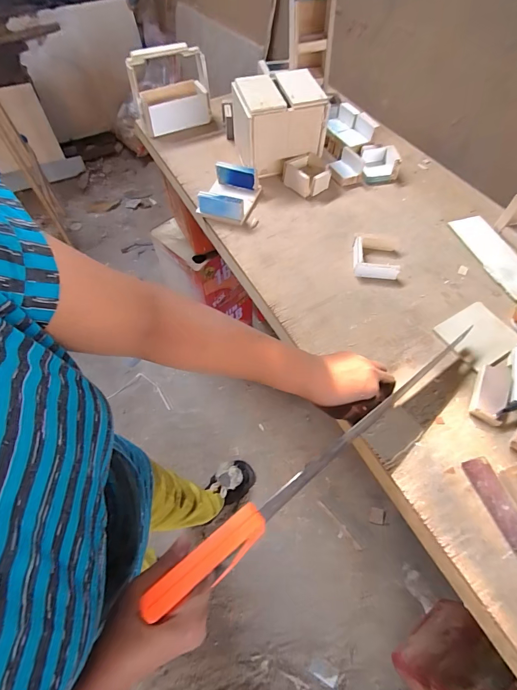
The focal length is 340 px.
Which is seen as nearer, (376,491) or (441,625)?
(441,625)

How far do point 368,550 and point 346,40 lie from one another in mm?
1518

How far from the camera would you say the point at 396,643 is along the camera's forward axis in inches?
36.84

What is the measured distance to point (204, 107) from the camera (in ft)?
2.62

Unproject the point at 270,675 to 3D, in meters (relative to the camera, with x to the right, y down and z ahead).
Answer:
(0.031, 0.891, 0.924)

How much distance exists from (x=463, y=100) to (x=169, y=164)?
0.73 m

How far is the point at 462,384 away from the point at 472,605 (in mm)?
262

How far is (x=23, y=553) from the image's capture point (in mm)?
217

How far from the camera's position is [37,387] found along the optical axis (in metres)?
0.24

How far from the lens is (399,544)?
104.6cm

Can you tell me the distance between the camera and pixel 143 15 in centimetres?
202.1

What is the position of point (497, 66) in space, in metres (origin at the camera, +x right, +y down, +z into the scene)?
(0.538, -0.629, 0.771)

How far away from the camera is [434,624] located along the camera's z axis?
882 millimetres

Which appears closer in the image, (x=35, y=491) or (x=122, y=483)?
(x=35, y=491)

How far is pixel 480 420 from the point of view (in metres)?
0.46

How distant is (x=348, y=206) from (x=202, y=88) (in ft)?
1.50

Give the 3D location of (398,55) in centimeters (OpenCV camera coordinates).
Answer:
(36.4, -75.5, 89.2)

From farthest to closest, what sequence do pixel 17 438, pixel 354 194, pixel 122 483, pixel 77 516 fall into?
pixel 354 194 > pixel 122 483 > pixel 77 516 > pixel 17 438

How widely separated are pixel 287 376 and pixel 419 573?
987 millimetres

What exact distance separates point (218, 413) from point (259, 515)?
0.98 meters

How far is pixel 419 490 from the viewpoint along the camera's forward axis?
0.42 metres

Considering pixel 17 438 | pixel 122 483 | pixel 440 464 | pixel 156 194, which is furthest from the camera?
pixel 156 194

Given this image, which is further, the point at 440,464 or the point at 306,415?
the point at 306,415
